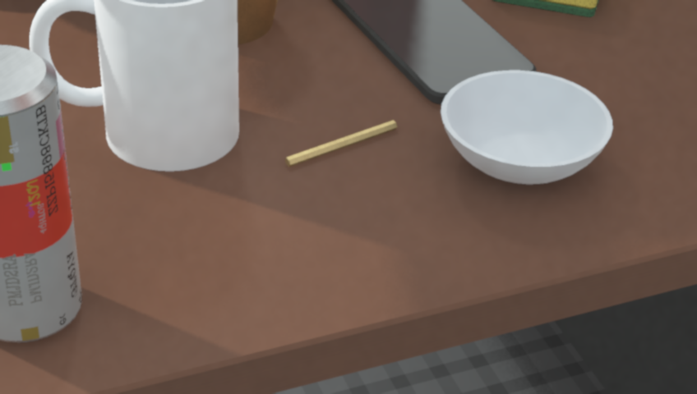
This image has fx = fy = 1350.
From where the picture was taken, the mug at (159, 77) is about 70.3 centimeters away.
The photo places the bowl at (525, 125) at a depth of 77.8 centimeters.
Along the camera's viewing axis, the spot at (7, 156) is 56.1 centimeters out.
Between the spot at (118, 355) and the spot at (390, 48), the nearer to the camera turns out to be the spot at (118, 355).
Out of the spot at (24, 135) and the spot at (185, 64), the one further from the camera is the spot at (185, 64).
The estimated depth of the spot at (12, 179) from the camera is 56.9 centimeters.
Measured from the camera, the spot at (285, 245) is 69.3 centimeters away.
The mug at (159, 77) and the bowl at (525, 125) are 21.5 centimeters apart.
